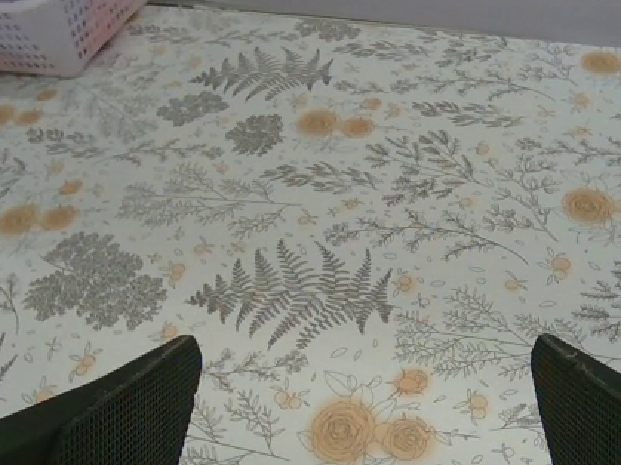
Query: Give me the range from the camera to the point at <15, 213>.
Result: Approx. 55.5 cm.
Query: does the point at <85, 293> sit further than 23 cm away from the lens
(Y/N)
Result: Y.
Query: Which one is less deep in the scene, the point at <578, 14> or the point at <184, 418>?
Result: The point at <184, 418>.
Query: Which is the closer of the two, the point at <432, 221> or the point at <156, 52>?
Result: The point at <432, 221>.
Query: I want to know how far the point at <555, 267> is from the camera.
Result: Approx. 41.5 cm.
